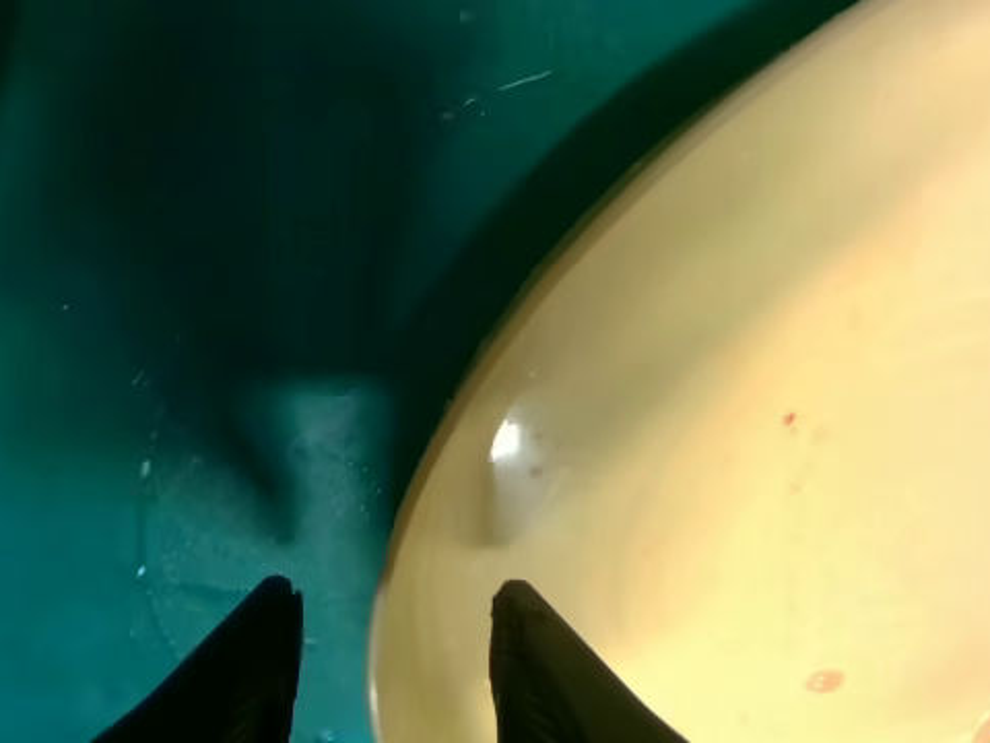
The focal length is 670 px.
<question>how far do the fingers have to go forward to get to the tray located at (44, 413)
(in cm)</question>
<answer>0.8</answer>
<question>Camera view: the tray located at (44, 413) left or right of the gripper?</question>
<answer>left</answer>
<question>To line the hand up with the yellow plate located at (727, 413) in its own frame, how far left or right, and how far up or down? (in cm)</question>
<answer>5.1 right; 2.2 up</answer>
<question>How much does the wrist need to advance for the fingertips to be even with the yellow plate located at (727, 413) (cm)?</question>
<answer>1.8</answer>
